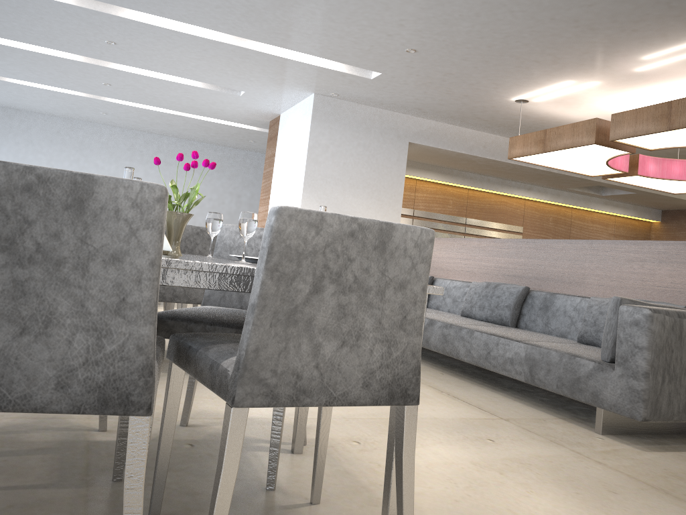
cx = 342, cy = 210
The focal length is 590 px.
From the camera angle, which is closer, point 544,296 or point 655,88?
point 544,296

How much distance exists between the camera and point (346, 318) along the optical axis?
1.18m

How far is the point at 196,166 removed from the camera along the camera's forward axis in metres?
1.61

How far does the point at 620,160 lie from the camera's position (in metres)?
6.00

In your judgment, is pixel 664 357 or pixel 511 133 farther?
pixel 511 133

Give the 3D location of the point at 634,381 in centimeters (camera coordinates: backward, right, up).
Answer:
(-260, 128, -75)

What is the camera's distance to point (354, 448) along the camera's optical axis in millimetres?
2161

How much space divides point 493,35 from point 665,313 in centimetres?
260

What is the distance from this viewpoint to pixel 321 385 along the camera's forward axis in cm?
116

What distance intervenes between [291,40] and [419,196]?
13.2ft

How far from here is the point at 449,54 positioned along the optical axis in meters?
5.00

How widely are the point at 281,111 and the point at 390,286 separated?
665cm

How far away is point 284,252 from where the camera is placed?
3.64 feet

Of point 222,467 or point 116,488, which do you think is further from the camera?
point 116,488

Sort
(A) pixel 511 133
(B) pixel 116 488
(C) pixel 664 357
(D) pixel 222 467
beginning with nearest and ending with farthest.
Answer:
(D) pixel 222 467 < (B) pixel 116 488 < (C) pixel 664 357 < (A) pixel 511 133

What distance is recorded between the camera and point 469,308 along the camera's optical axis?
4.62 m

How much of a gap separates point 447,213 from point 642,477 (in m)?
6.65

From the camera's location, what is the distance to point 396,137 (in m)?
7.02

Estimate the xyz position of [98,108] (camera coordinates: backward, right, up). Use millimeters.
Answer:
(-8733, -3610, 1511)

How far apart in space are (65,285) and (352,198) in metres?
5.87

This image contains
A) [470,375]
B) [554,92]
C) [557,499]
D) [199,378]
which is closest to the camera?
[199,378]

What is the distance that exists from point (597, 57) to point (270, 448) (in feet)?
13.7

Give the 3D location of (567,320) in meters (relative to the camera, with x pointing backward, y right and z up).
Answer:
(-3.84, 1.46, -0.71)
